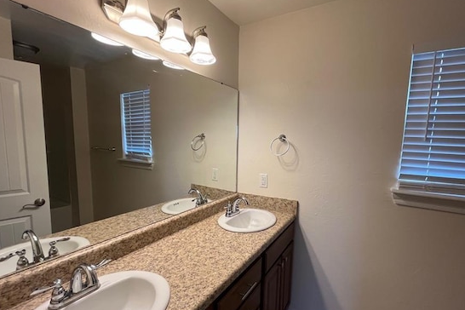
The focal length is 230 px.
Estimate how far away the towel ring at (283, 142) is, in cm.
172.6
